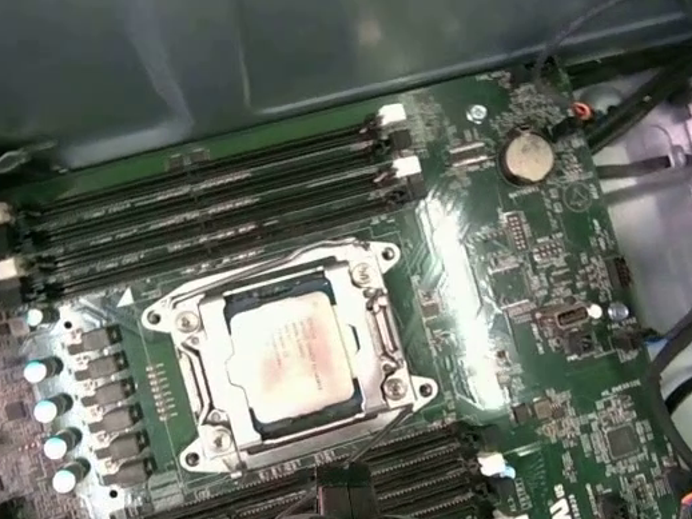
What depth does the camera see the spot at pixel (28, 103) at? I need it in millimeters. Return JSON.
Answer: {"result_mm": 149}
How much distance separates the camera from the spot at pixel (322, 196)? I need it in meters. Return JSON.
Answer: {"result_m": 0.208}
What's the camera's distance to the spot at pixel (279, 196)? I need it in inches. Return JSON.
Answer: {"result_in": 8.2}
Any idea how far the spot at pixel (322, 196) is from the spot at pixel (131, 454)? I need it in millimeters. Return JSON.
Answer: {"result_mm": 120}
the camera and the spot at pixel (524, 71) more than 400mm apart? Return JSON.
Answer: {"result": false}
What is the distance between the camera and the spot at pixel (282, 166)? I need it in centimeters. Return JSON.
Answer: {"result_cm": 20.9}
